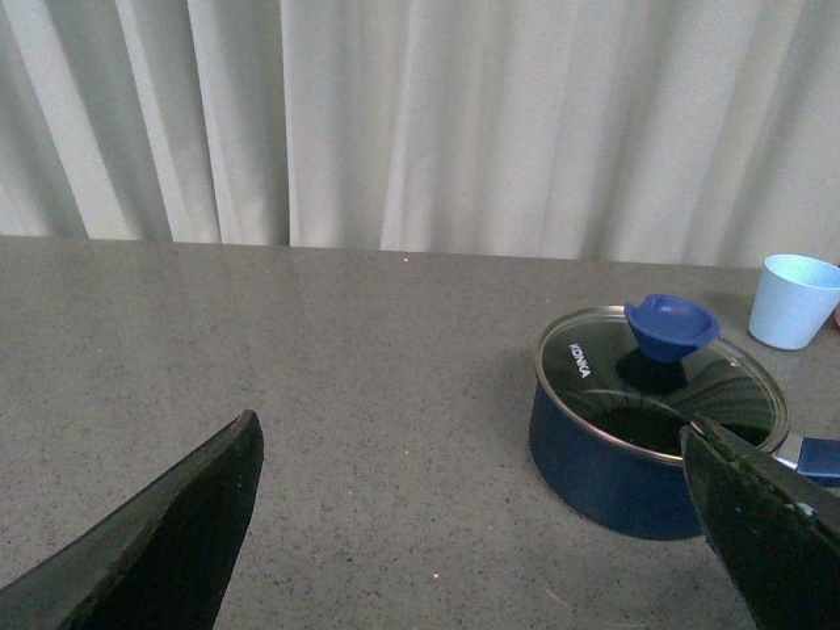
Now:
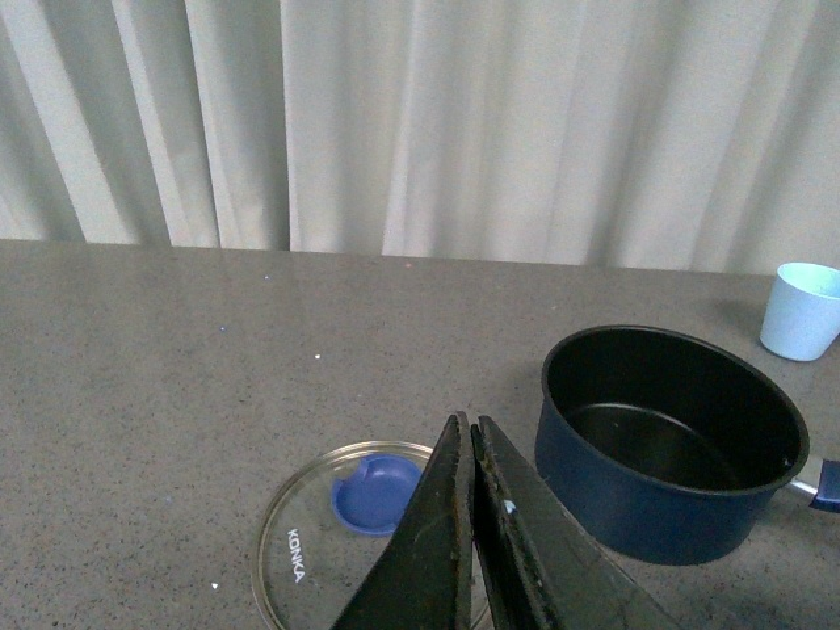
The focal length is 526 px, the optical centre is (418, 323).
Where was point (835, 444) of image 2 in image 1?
[818, 426]
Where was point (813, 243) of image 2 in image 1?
[801, 237]
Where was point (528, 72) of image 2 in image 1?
[522, 70]
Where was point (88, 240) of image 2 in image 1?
[91, 236]
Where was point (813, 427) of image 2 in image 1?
[798, 411]
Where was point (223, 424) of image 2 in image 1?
[227, 411]
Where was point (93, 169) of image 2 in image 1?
[96, 166]
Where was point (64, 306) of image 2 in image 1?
[69, 299]
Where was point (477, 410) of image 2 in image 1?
[473, 396]
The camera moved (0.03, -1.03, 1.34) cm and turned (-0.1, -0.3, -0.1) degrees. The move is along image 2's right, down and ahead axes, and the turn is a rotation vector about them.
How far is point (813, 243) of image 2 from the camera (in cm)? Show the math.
In image 1: (801, 237)
Lens distortion: small
Corrected for the turn = (801, 237) rotated by (0.1, 0.3, 0.1) degrees = (805, 236)
Shift in x = 805 - 813 = -8 px, too small to triangulate
Depth ≈ 67.4 cm
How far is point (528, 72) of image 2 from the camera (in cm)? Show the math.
In image 1: (522, 70)
Lens distortion: small
Corrected for the turn = (522, 70) rotated by (0.1, 0.3, 0.1) degrees = (525, 69)
Shift in x = 525 - 528 = -3 px, too small to triangulate
Depth ≈ 58.2 cm
